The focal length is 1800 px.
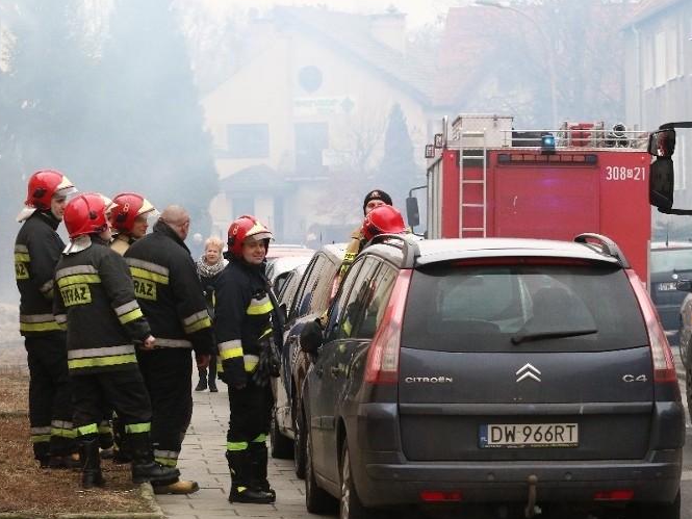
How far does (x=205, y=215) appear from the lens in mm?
68168

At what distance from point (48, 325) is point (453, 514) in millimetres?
4241

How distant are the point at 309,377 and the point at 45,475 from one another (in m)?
1.80

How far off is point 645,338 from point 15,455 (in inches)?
200

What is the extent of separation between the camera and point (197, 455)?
13098 millimetres

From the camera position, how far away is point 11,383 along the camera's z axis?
60.3ft

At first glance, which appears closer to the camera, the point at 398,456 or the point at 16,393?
the point at 398,456

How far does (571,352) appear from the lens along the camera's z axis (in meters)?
8.01

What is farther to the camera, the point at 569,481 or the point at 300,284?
the point at 300,284

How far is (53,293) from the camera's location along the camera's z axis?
36.3ft

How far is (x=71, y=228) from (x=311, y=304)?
2.69m

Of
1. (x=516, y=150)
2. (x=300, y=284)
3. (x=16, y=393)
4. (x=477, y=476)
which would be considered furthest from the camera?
(x=516, y=150)

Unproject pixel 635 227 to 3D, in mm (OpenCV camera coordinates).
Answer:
(3275, -365, 20305)

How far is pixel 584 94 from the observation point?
251 feet

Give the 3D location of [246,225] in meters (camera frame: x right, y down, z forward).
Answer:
(-0.56, -0.19, 10.11)

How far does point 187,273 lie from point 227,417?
5.96 metres

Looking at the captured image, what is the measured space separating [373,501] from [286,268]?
11457mm

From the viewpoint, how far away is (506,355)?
7.96 metres

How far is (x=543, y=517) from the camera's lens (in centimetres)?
817

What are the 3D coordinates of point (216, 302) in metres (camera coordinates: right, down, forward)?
(-0.72, 0.24, 10.04)

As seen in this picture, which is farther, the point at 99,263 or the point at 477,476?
the point at 99,263

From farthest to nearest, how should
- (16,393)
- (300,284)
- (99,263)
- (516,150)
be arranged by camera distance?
1. (516,150)
2. (16,393)
3. (300,284)
4. (99,263)

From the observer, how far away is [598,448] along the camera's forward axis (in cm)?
793
